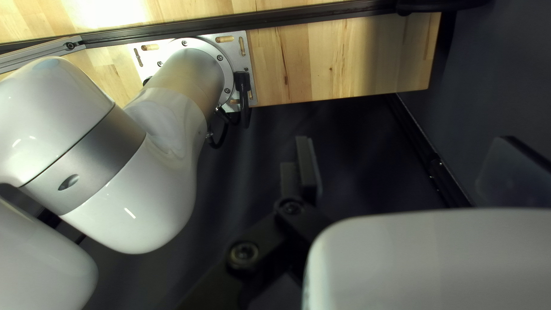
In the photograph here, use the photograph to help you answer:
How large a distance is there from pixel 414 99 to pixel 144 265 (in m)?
0.710

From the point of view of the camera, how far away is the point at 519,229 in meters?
0.073

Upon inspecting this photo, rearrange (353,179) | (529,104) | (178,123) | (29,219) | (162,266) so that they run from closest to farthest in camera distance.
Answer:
(29,219)
(178,123)
(529,104)
(162,266)
(353,179)

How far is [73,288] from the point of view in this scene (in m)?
0.242

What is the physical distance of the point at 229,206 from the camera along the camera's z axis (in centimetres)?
66.5

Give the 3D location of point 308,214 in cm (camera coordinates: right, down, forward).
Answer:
(1.1, 2.0, 10.0)

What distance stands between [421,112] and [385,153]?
12.5 centimetres

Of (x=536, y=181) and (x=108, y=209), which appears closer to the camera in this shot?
(x=536, y=181)

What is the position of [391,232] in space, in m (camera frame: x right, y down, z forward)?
(0.029, 0.019, 0.074)

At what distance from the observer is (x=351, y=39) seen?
462mm

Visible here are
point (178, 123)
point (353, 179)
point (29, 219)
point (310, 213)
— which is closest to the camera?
point (310, 213)

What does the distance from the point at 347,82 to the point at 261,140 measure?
36.2cm

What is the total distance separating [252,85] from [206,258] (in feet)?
1.096

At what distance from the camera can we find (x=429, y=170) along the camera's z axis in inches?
25.29

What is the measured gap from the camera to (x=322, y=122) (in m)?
0.846

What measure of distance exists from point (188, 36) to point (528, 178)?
17.63 inches

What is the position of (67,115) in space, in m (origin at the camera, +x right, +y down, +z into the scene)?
(-0.146, -0.027, 0.217)

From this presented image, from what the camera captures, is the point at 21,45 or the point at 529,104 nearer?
the point at 529,104

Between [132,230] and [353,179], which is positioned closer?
[132,230]

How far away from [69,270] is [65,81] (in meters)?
0.146

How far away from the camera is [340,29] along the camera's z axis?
45.3 cm

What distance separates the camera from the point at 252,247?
93 mm

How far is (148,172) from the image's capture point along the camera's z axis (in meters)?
0.253
